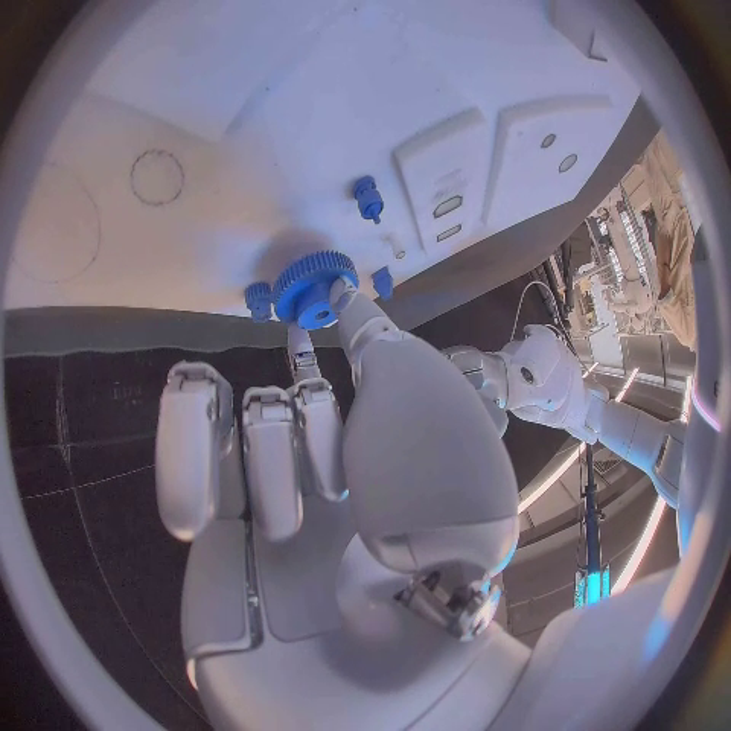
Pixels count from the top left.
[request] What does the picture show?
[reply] A fisheye view of a pale robotic hand gripping a blue toothed part at a white surface, with another robotic hand nearby.
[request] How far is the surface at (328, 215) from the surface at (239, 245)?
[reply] 2.2 inches.
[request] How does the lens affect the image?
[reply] Strong fisheye distortion with a circular border.
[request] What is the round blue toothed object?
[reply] A gear.
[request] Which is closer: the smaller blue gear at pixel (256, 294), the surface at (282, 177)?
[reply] The surface at (282, 177).
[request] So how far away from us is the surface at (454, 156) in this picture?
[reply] 3.3 inches.
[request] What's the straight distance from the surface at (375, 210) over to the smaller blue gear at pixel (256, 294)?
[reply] 3.8 inches.
